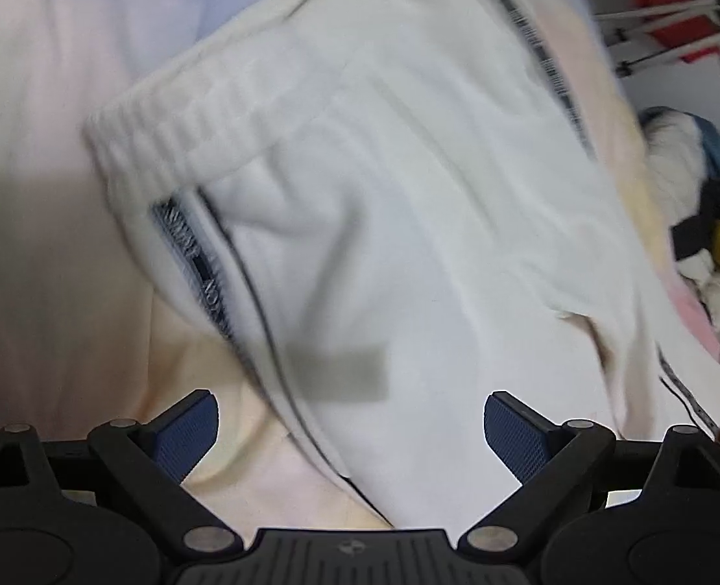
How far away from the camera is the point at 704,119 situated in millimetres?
1344

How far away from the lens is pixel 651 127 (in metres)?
1.266

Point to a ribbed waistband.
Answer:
[192,116]

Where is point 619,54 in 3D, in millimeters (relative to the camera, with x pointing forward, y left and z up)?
(1450, -942, 860)

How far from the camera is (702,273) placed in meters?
1.203

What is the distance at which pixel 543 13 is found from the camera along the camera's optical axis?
51.8 cm

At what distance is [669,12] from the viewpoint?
1196 mm

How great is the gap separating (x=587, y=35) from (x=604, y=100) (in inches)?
4.04

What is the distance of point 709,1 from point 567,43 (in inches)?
42.17

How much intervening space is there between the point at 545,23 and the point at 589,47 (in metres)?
0.132

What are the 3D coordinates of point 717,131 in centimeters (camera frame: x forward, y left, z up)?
(131.1, -125.1, 55.7)

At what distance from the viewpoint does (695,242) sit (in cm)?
120.2

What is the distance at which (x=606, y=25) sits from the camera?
1413mm

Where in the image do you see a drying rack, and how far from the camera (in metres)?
[683,52], 1.165 metres

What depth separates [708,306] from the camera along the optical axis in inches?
46.55
